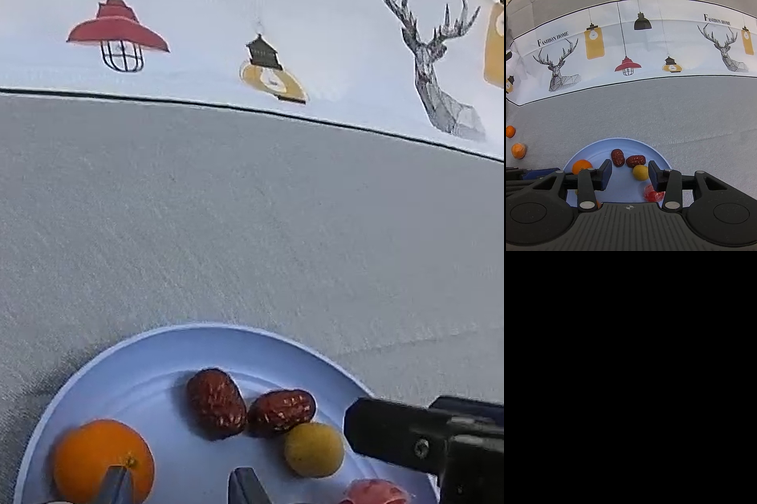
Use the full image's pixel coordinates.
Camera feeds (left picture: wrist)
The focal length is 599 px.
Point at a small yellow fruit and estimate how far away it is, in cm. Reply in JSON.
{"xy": [314, 448], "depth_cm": 26.3}
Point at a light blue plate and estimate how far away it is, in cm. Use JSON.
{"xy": [282, 353], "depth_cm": 28.4}
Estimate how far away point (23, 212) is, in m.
0.301
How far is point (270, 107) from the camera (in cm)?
44.8
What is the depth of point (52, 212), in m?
0.308
